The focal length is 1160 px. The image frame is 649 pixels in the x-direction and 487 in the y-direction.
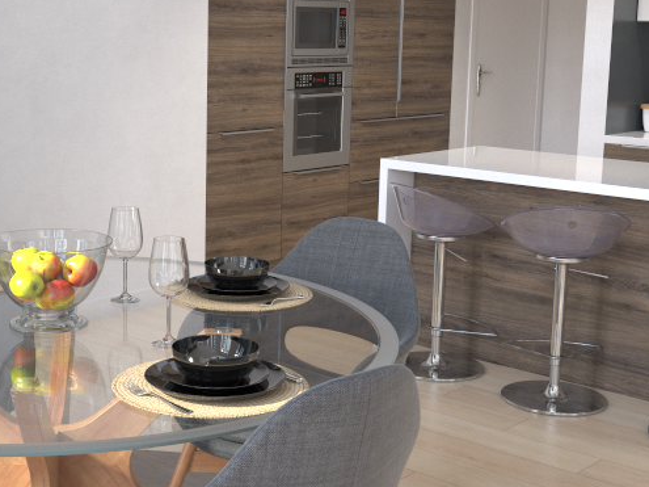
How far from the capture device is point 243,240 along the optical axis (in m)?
6.21

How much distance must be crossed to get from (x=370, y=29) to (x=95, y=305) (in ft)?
14.6

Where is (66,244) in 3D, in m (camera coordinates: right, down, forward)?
(-0.58, 0.00, 2.59)

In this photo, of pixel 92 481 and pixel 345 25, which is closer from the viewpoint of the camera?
pixel 92 481

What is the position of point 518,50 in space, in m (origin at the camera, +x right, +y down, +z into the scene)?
(1.34, -1.34, 8.15)

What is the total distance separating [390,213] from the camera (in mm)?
5073

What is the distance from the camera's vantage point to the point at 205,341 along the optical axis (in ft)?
7.14

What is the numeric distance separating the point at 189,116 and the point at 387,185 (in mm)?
1260

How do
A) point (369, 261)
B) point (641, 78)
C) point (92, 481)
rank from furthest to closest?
1. point (641, 78)
2. point (369, 261)
3. point (92, 481)

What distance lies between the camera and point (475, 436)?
164 inches

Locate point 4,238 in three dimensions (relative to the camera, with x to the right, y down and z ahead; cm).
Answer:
(-71, -1, 253)

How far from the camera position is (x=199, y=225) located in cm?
594

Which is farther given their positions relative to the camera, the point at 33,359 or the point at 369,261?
the point at 369,261

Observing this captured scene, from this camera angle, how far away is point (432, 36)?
288 inches

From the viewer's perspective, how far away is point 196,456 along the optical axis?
307 cm

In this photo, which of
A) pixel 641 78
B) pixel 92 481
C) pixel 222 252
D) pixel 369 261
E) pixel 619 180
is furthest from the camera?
pixel 641 78

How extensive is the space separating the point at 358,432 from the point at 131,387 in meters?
0.47

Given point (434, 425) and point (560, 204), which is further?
point (560, 204)

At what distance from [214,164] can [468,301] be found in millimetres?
1611

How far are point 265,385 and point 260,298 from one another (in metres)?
0.64

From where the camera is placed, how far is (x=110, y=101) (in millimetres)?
5352

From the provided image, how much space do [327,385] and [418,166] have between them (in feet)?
10.5

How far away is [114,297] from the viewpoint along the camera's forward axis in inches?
108
